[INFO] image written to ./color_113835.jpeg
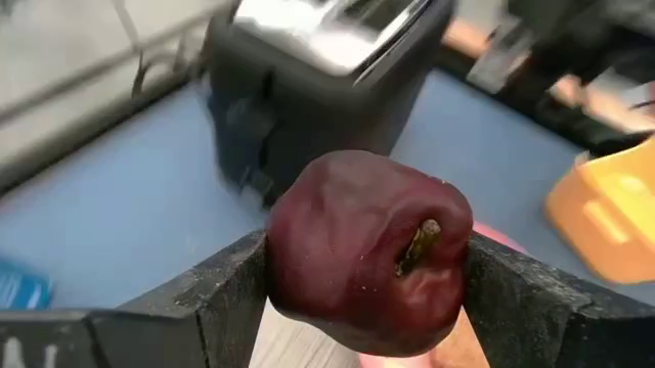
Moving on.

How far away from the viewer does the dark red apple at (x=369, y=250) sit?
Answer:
about 7.9 cm
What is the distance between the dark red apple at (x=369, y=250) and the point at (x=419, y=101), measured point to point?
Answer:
about 43.3 cm
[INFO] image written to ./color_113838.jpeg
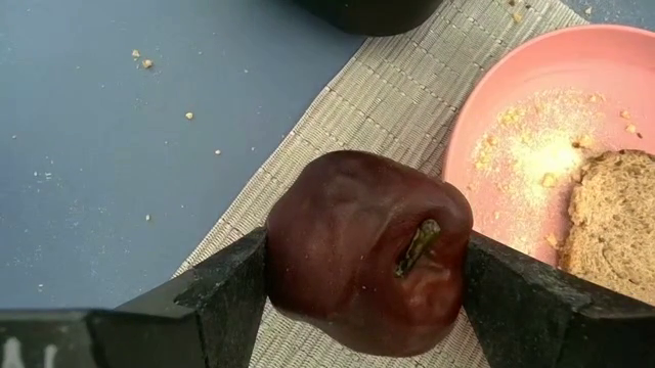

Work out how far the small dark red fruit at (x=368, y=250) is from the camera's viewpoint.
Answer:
about 7.9 cm
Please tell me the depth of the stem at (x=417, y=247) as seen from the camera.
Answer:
about 8.2 cm
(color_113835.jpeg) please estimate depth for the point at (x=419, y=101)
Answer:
about 47.3 cm
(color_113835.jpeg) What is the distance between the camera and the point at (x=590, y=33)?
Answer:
about 20.9 cm
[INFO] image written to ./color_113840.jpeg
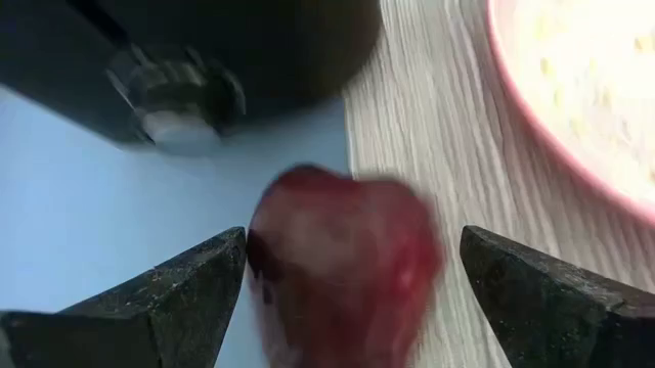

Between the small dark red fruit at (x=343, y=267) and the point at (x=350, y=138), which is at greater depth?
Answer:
the point at (x=350, y=138)
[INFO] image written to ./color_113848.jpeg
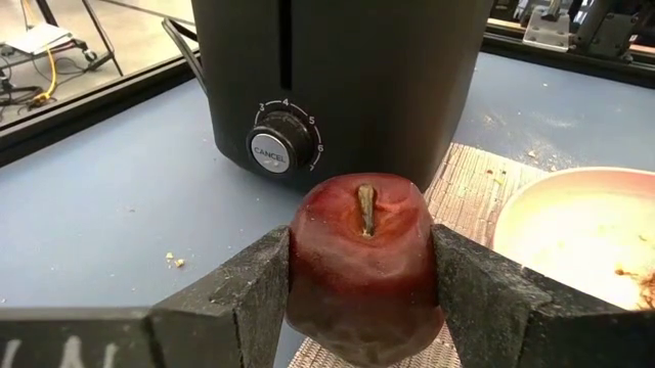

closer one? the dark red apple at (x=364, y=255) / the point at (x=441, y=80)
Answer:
the dark red apple at (x=364, y=255)
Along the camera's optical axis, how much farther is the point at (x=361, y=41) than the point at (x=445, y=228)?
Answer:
about 2.5 cm
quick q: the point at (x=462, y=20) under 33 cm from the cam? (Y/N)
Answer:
Y
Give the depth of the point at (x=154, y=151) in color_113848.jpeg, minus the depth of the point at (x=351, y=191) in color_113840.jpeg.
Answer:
13.5 cm
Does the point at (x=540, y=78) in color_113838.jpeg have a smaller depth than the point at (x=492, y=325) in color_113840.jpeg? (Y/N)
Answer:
N
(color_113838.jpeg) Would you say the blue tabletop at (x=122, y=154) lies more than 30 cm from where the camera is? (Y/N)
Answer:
N
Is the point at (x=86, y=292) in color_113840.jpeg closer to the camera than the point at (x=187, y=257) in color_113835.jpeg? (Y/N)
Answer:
Y
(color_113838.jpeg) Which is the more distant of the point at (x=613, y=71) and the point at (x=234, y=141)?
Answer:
the point at (x=613, y=71)
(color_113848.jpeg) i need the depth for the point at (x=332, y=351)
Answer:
about 10.3 cm
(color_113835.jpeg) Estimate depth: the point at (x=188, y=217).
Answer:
about 31.5 cm
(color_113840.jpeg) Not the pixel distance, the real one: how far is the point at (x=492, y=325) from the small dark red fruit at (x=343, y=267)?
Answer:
about 4.6 cm
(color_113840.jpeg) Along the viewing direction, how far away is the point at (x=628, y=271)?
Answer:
about 11.5 cm
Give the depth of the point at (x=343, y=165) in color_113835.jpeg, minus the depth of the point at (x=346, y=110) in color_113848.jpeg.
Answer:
-5.5 cm
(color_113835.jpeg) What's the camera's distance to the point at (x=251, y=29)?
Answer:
about 20.4 cm
